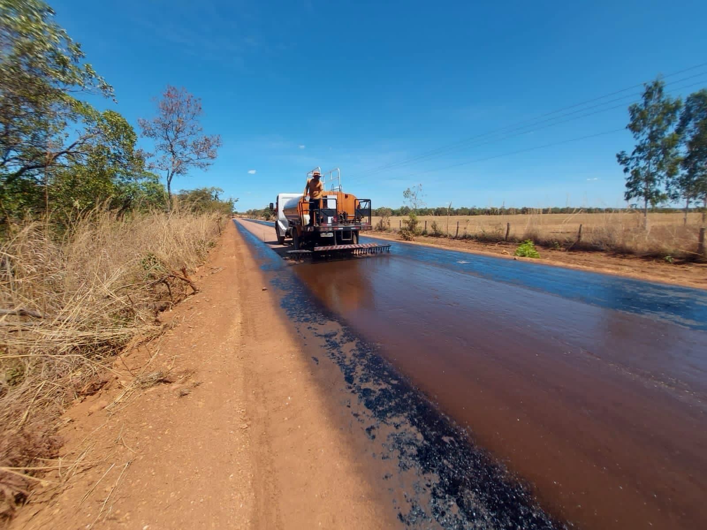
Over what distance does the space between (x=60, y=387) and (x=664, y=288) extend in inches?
450

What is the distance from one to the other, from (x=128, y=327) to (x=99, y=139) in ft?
16.0

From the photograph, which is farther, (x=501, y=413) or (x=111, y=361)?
(x=111, y=361)

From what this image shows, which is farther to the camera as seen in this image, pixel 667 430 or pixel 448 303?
pixel 448 303

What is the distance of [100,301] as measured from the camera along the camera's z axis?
352cm

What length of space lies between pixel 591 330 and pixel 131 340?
22.9 ft

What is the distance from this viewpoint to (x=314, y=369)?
10.7 ft

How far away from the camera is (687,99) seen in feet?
39.7

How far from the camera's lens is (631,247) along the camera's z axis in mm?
10508

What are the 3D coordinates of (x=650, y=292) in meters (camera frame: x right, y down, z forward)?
(6.98, 0.65, 6.14)

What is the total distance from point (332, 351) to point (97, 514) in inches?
97.0

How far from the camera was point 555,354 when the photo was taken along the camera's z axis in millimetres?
3426

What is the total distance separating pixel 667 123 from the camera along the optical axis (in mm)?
13023

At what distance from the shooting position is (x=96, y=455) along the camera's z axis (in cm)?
204

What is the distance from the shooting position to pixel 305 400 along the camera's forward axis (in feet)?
8.86

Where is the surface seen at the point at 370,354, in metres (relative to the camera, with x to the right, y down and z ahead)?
(0.24, 1.23, 3.57)

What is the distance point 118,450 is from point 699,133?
2076 cm

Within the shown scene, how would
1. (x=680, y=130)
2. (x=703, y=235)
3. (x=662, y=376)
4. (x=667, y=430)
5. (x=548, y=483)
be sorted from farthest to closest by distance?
(x=680, y=130) → (x=703, y=235) → (x=662, y=376) → (x=667, y=430) → (x=548, y=483)

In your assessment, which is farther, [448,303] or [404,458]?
[448,303]

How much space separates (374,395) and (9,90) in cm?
669

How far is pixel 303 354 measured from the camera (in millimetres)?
3602

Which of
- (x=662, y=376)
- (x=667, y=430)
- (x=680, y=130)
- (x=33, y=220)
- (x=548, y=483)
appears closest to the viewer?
(x=548, y=483)

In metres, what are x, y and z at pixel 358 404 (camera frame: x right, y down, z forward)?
(0.05, 1.42, 2.65)
